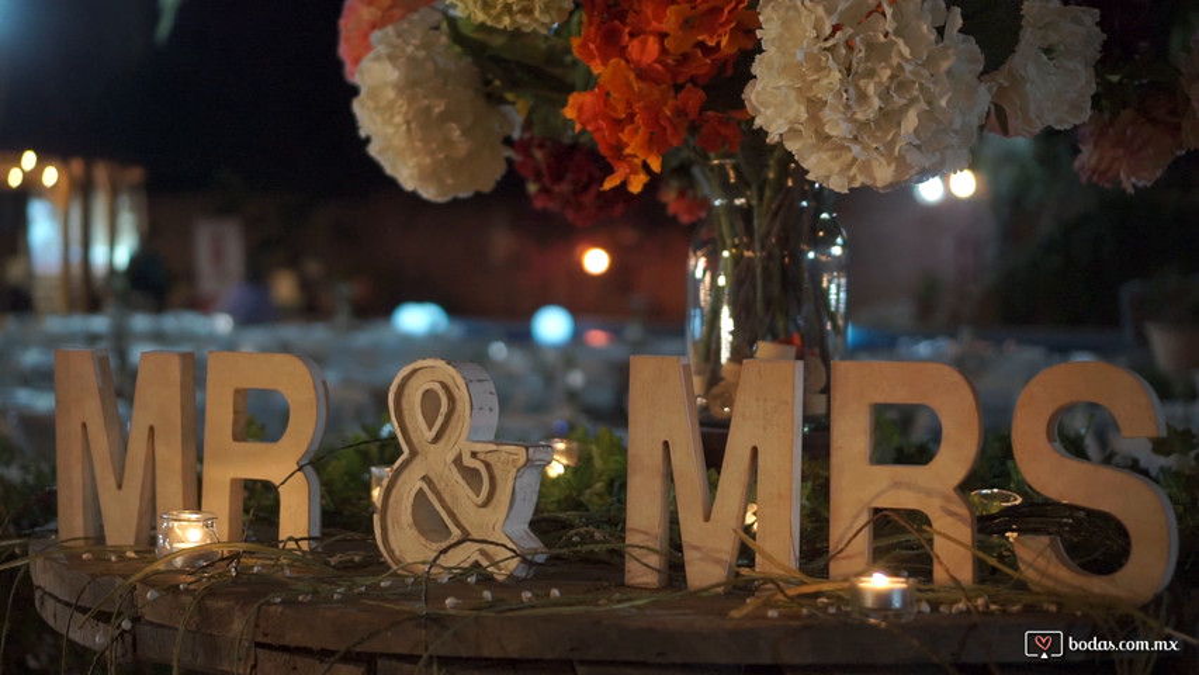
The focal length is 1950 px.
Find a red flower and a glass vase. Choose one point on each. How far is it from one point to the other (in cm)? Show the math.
Red flower: pixel (568, 180), depth ~ 165.8 cm
Glass vase: pixel (765, 283), depth ~ 159.7 cm
Offset across the image ~ 18.5 cm
Depth offset = 165.8 - 159.7 = 6.1 cm
Straight-line distance = sqrt(offset across the image**2 + depth offset**2) = sqrt(18.5**2 + 6.1**2) = 19.5 cm
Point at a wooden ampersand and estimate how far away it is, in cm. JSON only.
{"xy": [457, 477], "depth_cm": 139.8}
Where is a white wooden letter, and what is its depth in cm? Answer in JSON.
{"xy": [1094, 480], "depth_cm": 129.8}
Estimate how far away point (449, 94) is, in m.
1.606
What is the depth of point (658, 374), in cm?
137.2
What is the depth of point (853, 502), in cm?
133.7
